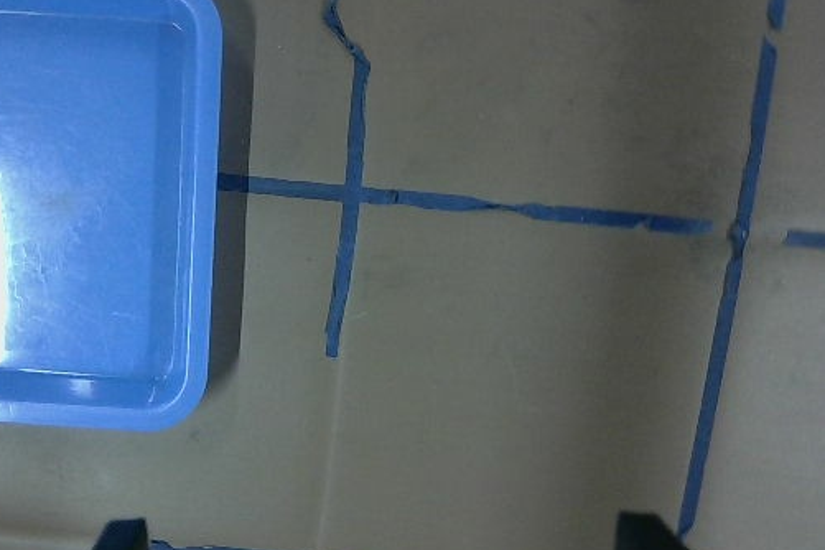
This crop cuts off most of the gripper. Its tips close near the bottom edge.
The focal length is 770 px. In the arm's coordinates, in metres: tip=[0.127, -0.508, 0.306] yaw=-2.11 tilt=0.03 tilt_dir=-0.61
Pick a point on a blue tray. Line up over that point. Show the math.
Blue tray: at (5, 132)
Going straight down, the gripper lands at: (341, 310)
Error right in the image ~ -0.199 m
Error up in the image ~ 0.113 m
Image right, in the arm's axes = (cos(yaw), sin(yaw)) = (cos(-2.11), sin(-2.11)) = (-0.513, -0.858)
Image up, in the arm's axes = (-sin(yaw), cos(yaw)) = (0.858, -0.513)
Move = error right * image right + error up * image up = -0.199 * (-0.513, -0.858) + 0.113 * (0.858, -0.513) = (0.199, 0.113) m
Target = tip + move = (0.127, -0.508) + (0.199, 0.113) = (0.326, -0.395) m
Distance to move = sqrt(0.199**2 + 0.113**2) = 0.229 m
Lined up before the move (within 0.02 m)? 0.229 >= 0.02, so no
